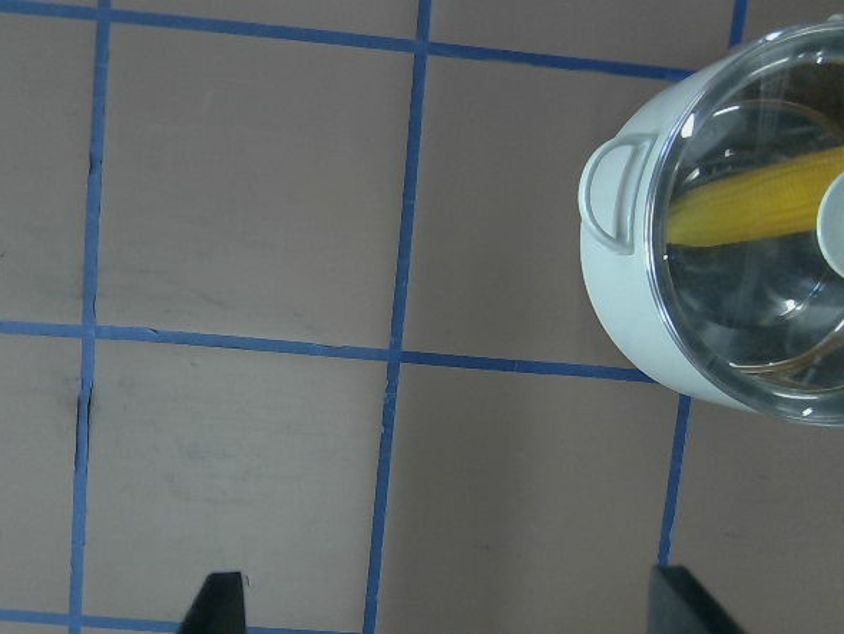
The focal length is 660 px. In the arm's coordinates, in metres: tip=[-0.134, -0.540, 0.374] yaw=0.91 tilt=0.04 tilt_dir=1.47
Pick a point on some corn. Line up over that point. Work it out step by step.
Corn: pixel (768, 201)
Going straight down, the gripper lands at: (390, 378)
Offset right in the picture ≈ 0.249 m
Offset up in the picture ≈ 0.128 m
Picture right, in the arm's axes = (cos(yaw), sin(yaw)) = (cos(0.91), sin(0.91)) = (0.614, 0.790)
Picture up, in the arm's axes = (-sin(yaw), cos(yaw)) = (-0.790, 0.614)
Move = offset right · picture right + offset up · picture up = 0.249 · (0.614, 0.790) + 0.128 · (-0.790, 0.614) = (0.052, 0.275) m
Goal = tip + move = (-0.134, -0.540) + (0.052, 0.275) = (-0.082, -0.265) m
Distance to move = √(0.052² + 0.275²) = 0.280 m
Lined up before moving (within 0.02 m)? 0.280 ≥ 0.02, so no
